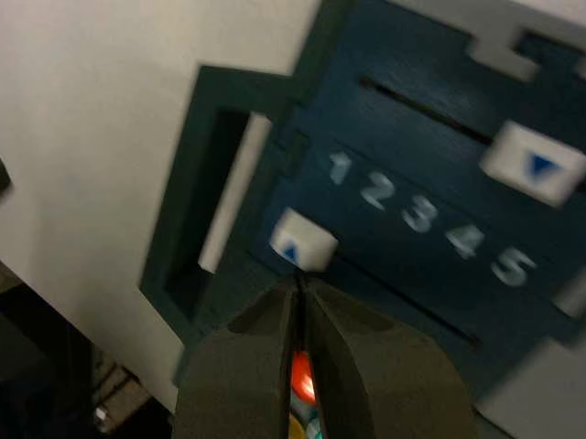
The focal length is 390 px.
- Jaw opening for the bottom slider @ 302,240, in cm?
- 1.6 centimeters.
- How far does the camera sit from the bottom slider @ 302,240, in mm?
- 133 millimeters.
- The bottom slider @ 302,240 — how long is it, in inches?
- 0.9 inches.
